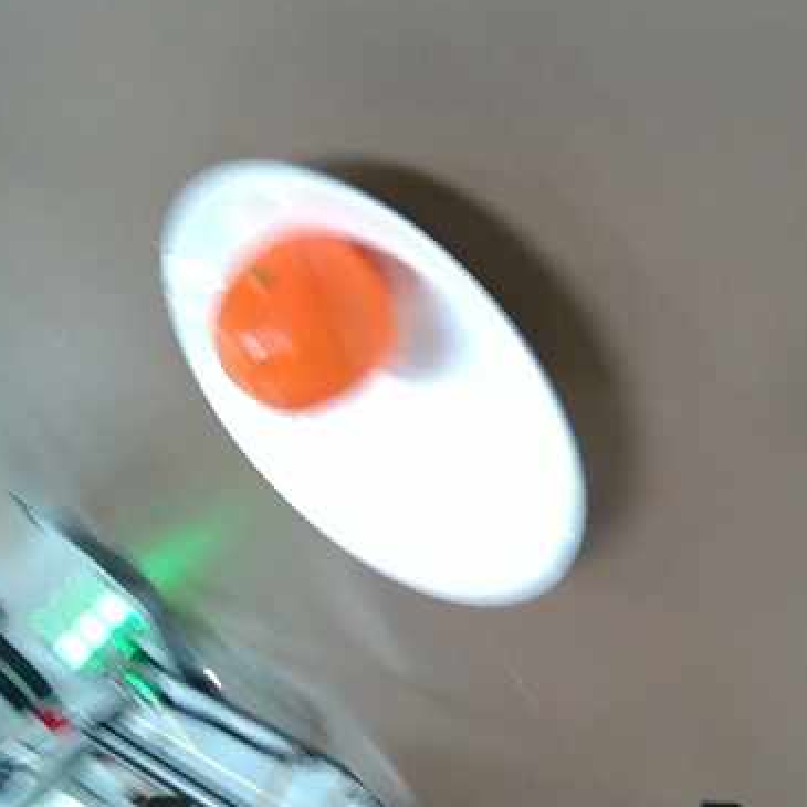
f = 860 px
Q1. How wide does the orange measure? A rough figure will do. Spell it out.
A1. seven centimetres

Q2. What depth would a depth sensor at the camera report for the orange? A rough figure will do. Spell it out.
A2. thirty-two centimetres

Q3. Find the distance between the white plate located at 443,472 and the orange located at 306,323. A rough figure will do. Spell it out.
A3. eleven centimetres

